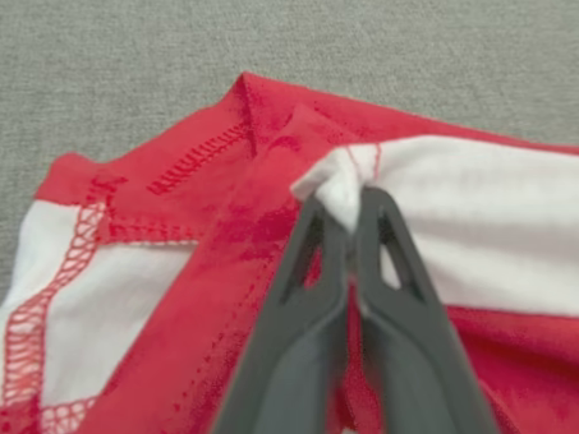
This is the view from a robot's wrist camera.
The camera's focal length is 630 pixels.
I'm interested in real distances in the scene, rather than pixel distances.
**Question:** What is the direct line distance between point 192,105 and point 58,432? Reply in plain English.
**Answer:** The distance from point 192,105 to point 58,432 is 9.5 cm.

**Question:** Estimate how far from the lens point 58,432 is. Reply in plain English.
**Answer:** The camera sees point 58,432 at a depth of 11.6 cm.

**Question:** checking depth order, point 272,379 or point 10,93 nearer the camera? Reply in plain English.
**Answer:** Between point 10,93 and point 272,379, the nearer to the camera turns out to be point 272,379.

